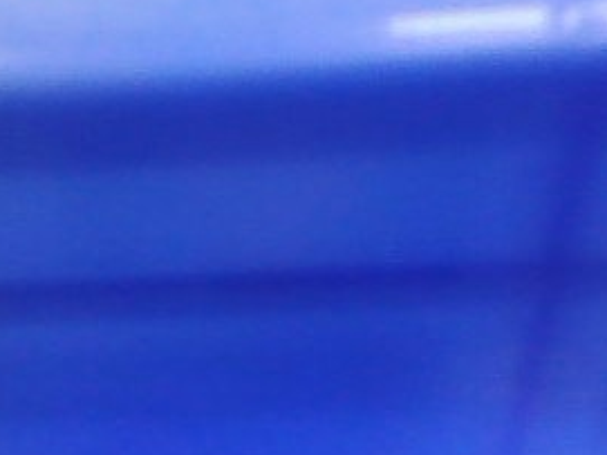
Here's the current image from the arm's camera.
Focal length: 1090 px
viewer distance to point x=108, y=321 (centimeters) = 10
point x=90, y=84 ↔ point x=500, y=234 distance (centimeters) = 4
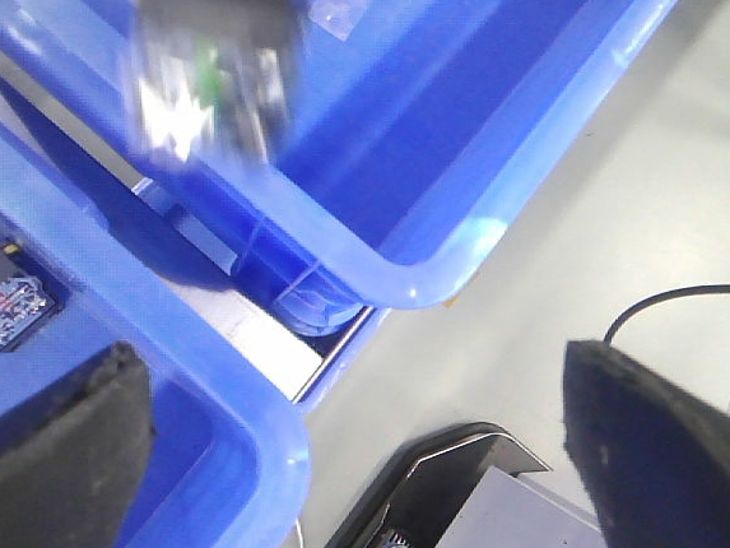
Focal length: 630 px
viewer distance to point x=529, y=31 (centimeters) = 44
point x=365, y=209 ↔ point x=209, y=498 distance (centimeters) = 20
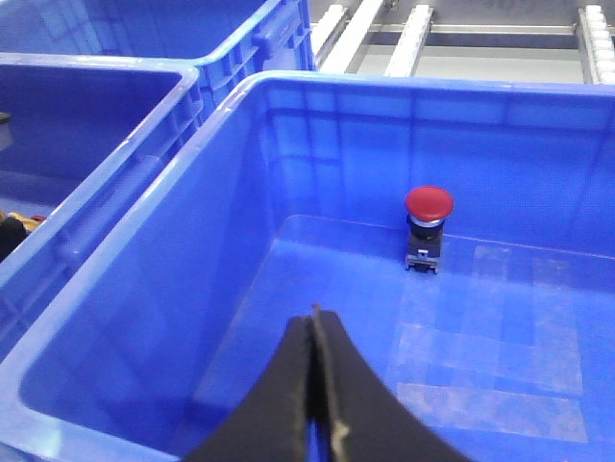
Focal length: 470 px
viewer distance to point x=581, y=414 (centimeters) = 31
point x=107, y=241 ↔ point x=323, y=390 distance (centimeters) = 21
